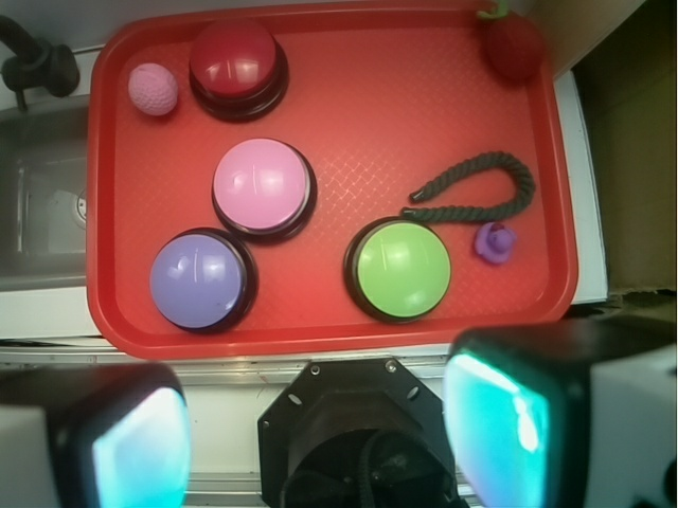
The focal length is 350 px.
Quick sanity check: the point at (344, 98) more than 700mm out from the camera? (yes/no) No
Find a strawberry and give the pixel. (513, 47)
Where in the image do you see the red button, and how far from the camera (in millimetres)? (237, 66), 272mm
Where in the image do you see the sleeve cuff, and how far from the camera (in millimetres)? This photo doesn't show any sleeve cuff.
I'm wondering how far the point at (61, 274) is from the point at (571, 269). Roughly is fine. 445mm
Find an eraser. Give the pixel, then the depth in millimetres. I can't see the eraser here.
